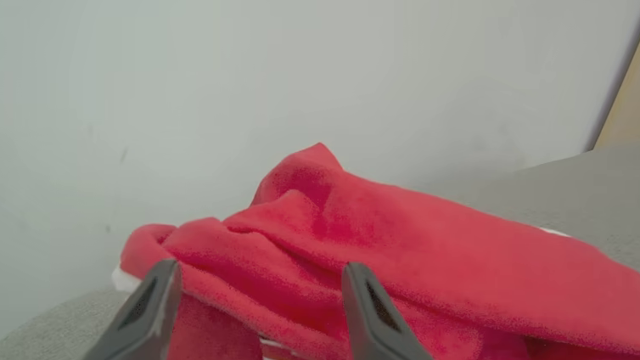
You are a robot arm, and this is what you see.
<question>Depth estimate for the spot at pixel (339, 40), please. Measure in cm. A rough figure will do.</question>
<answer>around 57 centimetres</answer>
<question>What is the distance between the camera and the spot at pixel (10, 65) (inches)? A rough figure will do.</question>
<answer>around 14 inches</answer>
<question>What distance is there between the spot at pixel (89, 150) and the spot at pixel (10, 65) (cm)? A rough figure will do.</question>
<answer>around 11 centimetres</answer>
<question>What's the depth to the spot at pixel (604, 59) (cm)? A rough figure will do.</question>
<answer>around 99 centimetres</answer>
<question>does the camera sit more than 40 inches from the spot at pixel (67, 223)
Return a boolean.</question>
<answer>false</answer>
